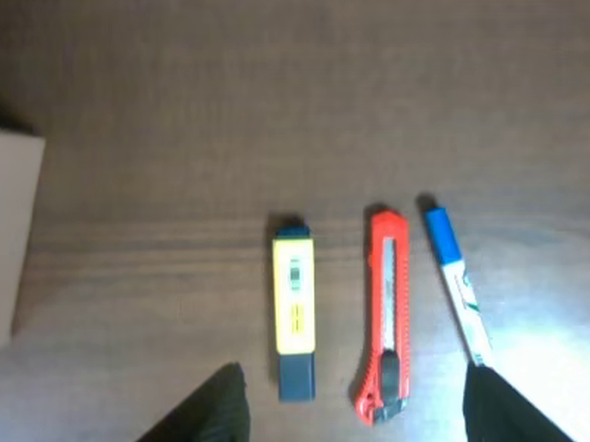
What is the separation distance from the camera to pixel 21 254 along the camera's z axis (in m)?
0.322

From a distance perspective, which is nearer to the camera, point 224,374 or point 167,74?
point 224,374

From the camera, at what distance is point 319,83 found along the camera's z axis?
0.311 metres

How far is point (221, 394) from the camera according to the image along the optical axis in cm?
8.1

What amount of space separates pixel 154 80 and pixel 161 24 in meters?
0.035

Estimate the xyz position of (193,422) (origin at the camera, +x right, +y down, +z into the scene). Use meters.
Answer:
(-0.014, 0.029, 0.071)

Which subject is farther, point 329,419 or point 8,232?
point 329,419

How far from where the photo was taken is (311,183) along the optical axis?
1.046 feet

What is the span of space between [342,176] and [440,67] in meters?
0.098

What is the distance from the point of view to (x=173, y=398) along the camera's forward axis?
338 mm

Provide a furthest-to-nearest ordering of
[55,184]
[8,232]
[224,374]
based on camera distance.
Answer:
[55,184] → [8,232] → [224,374]

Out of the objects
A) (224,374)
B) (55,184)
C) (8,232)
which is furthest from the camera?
(55,184)

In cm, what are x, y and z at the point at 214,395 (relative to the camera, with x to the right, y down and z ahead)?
(-1.3, 2.8, 8.0)

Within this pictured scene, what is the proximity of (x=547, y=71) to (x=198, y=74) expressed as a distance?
0.235 meters

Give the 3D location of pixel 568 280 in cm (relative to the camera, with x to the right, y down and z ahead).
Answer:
(19.9, 4.4, 32.5)

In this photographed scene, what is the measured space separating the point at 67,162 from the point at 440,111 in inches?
9.54

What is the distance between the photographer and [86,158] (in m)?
0.319

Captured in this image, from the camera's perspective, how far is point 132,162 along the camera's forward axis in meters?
0.319

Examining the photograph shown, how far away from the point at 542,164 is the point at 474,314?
0.116 metres

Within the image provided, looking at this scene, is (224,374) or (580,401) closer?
(224,374)

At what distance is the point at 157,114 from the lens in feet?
1.034

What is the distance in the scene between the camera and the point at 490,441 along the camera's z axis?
0.074m

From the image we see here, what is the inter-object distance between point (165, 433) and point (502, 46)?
0.322 metres
